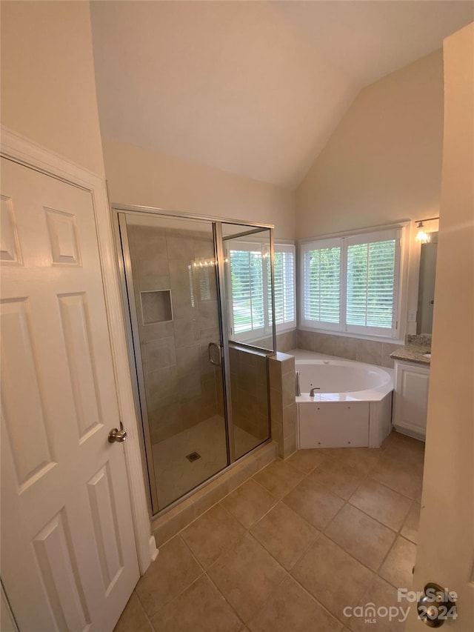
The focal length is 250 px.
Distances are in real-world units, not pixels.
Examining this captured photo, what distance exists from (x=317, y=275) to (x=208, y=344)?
1.89m

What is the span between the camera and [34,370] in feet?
2.81

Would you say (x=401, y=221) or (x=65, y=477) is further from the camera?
(x=401, y=221)

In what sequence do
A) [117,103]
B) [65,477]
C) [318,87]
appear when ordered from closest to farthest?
1. [65,477]
2. [117,103]
3. [318,87]

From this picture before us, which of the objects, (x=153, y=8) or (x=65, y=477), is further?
(x=153, y=8)

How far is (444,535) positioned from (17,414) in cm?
117

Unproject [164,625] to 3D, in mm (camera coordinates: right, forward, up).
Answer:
(-359, 1245, -1522)

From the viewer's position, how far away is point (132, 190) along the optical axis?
2.13 m

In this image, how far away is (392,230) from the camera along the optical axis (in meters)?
2.79

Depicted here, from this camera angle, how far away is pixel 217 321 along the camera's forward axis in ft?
8.00

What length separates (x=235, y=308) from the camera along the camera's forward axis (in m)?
2.83

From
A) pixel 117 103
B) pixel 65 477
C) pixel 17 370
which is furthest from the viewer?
pixel 117 103

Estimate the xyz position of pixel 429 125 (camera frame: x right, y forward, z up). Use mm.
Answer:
(1821, 2391, 1797)

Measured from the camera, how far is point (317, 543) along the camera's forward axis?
1593 mm

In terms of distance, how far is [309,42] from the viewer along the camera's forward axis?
2.00 metres

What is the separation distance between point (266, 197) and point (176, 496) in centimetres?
322

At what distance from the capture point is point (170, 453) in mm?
2391

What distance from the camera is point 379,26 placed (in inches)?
76.0

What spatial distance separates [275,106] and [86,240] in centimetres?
227

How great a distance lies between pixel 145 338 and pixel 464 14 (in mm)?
3509

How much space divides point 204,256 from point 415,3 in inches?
92.4

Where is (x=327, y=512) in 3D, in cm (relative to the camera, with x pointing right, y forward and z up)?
(64, 180, -139)

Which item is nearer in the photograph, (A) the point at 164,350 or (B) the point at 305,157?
(A) the point at 164,350
